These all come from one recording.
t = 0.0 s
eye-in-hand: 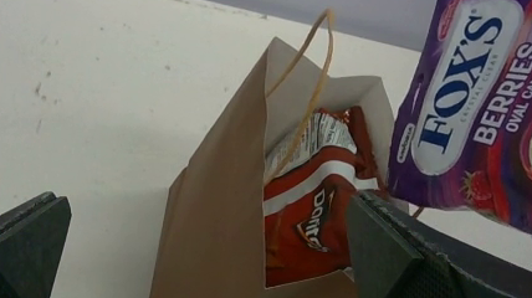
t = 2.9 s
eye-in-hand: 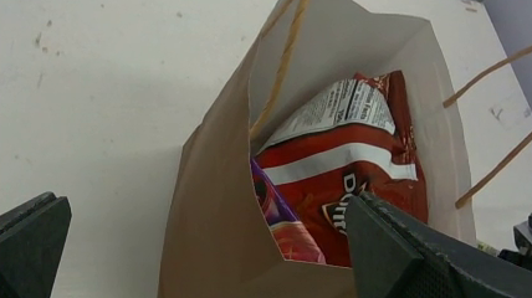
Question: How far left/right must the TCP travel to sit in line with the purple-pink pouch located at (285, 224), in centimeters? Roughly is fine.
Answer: 5 cm right.

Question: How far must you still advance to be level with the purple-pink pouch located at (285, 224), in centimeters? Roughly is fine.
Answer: 9 cm.

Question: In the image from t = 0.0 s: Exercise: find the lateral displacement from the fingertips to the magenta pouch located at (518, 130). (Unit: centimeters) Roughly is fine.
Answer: 15 cm right.

